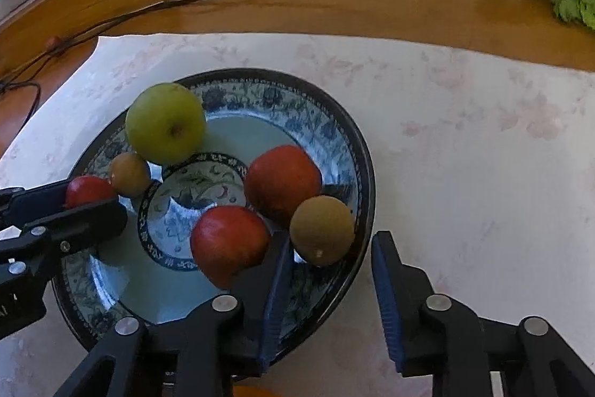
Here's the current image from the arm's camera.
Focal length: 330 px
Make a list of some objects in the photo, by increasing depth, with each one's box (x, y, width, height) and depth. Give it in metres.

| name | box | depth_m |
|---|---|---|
| brown round fruit | [190, 206, 80, 83] | 0.108 |
| brown round fruit | [290, 196, 65, 70] | 0.110 |
| brown round fruit | [244, 145, 78, 83] | 0.125 |
| blue patterned plate | [53, 68, 322, 291] | 0.129 |
| brown round fruit | [109, 152, 42, 46] | 0.142 |
| green apple | [125, 83, 81, 82] | 0.142 |

